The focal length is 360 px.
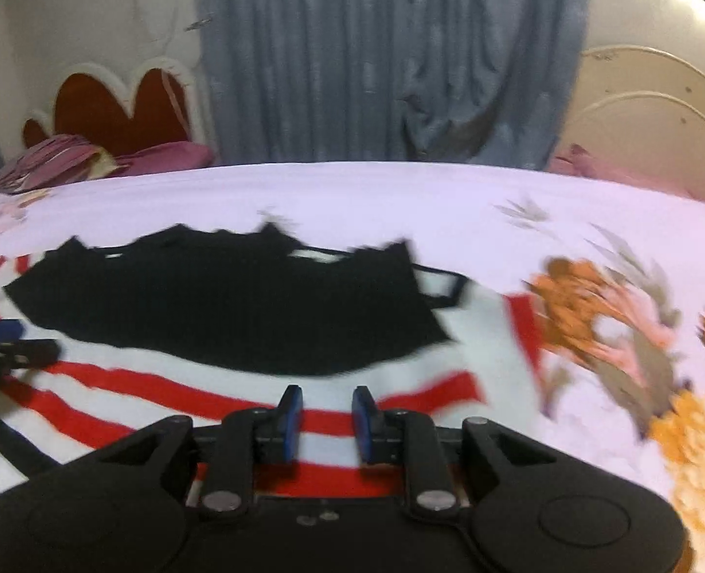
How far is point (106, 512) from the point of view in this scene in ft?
0.14

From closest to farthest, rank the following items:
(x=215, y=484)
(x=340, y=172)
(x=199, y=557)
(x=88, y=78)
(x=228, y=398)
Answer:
(x=199, y=557) → (x=215, y=484) → (x=228, y=398) → (x=340, y=172) → (x=88, y=78)

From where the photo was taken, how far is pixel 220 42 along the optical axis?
113.5 cm

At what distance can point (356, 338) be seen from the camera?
18.9 cm

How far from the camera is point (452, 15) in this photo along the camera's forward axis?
961 millimetres

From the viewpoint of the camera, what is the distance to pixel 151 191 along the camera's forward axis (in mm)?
399

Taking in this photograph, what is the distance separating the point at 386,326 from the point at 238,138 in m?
1.46

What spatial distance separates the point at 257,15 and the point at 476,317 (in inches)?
56.10

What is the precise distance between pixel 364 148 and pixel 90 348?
133.2 centimetres

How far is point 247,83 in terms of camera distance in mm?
1243

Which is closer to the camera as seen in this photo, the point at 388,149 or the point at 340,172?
the point at 340,172

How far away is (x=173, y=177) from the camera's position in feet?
1.40

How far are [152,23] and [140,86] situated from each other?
0.32 m

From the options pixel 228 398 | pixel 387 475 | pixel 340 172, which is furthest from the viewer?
pixel 340 172

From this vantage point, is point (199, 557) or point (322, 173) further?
point (322, 173)

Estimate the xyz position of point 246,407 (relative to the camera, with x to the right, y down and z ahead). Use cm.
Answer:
(-4.9, 5.6, 15.6)

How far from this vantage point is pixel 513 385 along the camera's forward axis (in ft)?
0.53

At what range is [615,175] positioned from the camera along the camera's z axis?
3.716 ft

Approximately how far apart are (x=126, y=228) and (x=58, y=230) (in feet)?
0.46

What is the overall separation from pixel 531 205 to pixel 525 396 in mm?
235

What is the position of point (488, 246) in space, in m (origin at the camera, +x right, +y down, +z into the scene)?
(0.109, -0.033, 0.275)

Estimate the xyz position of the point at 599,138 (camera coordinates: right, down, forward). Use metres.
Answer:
(1.024, -0.624, 1.154)
